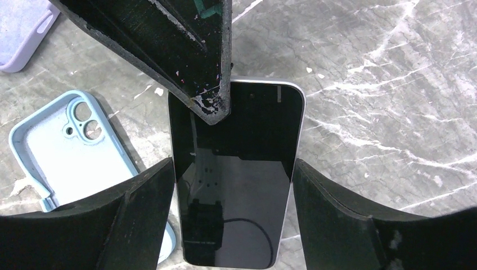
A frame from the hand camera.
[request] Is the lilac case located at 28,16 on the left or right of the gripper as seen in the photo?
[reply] left
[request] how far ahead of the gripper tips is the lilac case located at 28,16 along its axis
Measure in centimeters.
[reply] 12.1
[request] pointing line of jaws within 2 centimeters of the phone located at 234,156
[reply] Yes.
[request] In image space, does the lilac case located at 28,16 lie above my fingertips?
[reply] Yes.
